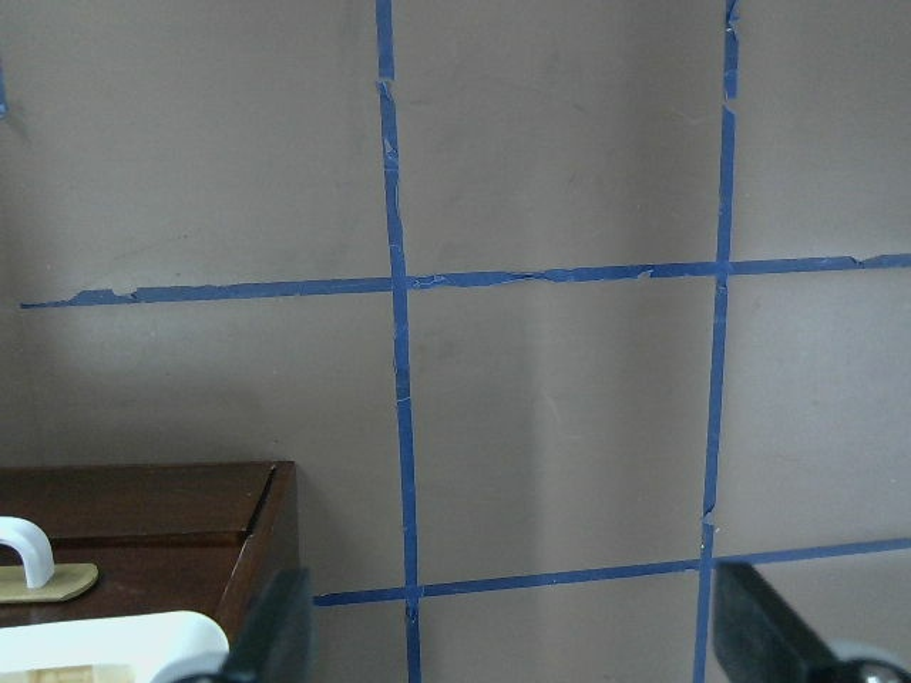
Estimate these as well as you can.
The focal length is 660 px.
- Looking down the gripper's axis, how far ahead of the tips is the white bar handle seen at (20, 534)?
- 14.6 cm
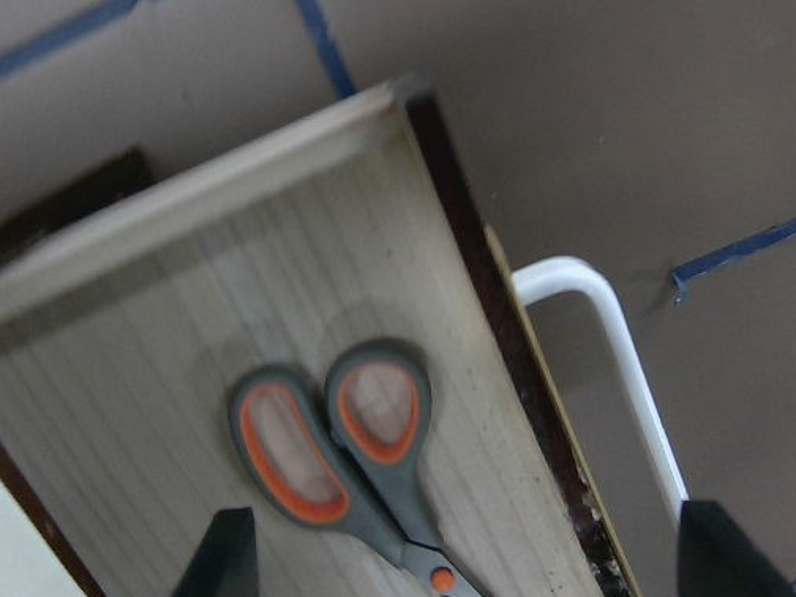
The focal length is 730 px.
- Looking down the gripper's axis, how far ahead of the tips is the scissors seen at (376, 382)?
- 12.2 cm
